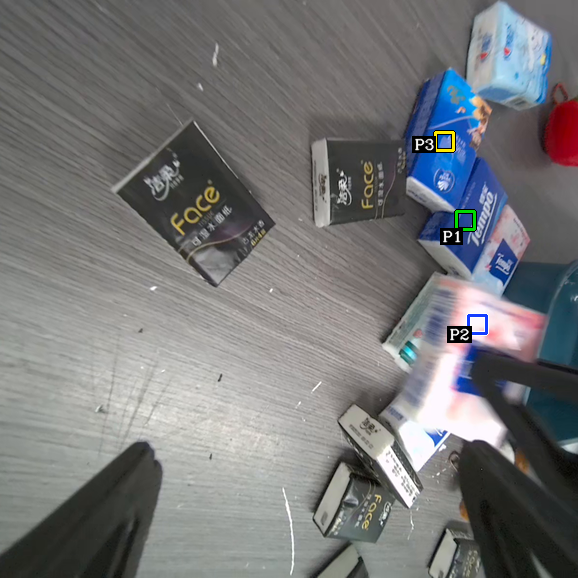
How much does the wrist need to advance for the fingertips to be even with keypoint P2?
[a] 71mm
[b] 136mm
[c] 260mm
[a] 71mm
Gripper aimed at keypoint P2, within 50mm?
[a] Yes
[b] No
[b] No
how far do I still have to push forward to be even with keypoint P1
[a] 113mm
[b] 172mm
[b] 172mm
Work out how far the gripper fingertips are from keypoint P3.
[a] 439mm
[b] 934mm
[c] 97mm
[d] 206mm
[d] 206mm
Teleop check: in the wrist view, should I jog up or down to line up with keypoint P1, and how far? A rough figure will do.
up 15mm
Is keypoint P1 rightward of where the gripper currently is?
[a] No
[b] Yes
[b] Yes
